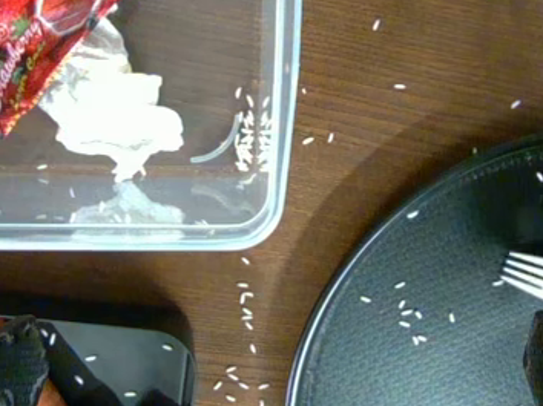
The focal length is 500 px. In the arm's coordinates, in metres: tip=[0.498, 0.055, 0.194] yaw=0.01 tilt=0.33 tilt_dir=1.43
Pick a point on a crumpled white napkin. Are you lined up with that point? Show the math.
Crumpled white napkin: at (118, 118)
Going straight down, the gripper lands at: (273, 219)
Gap right in the picture: about -0.080 m
Gap up in the picture: about 0.036 m
Picture right, in the arm's axes = (cos(yaw), sin(yaw)) = (cos(0.01), sin(0.01)) = (1.000, 0.010)
Picture up, in the arm's axes = (-sin(yaw), cos(yaw)) = (-0.010, 1.000)
Move = gap right * picture right + gap up * picture up = -0.080 * (1.000, 0.010) + 0.036 * (-0.010, 1.000) = (-0.080, 0.035) m
New position = tip + move = (0.498, 0.055) + (-0.080, 0.035) = (0.418, 0.090) m
Distance to move = sqrt((-0.080)^2 + 0.035^2) = 0.087 m
Lined up (within 0.02 m)? 0.087 >= 0.02, so no
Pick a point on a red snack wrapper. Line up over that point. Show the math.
Red snack wrapper: at (28, 19)
Going straight down, the gripper lands at: (273, 219)
Gap right in the picture: about -0.118 m
Gap up in the picture: about 0.084 m
Picture right, in the arm's axes = (cos(yaw), sin(yaw)) = (cos(0.01), sin(0.01)) = (1.000, 0.010)
Picture up, in the arm's axes = (-sin(yaw), cos(yaw)) = (-0.010, 1.000)
Move = gap right * picture right + gap up * picture up = -0.118 * (1.000, 0.010) + 0.084 * (-0.010, 1.000) = (-0.119, 0.083) m
New position = tip + move = (0.498, 0.055) + (-0.119, 0.083) = (0.379, 0.138) m
Distance to move = sqrt((-0.119)^2 + 0.083^2) = 0.145 m
Lined up to begin with (within 0.02 m)? 0.145 >= 0.02, so no
